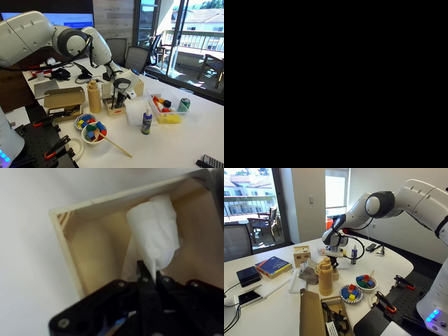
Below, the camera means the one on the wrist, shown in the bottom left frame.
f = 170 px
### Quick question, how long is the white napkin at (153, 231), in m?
~0.056 m.

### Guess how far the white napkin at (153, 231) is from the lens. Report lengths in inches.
~5.6 in.

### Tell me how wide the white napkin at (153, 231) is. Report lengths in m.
~0.037 m.

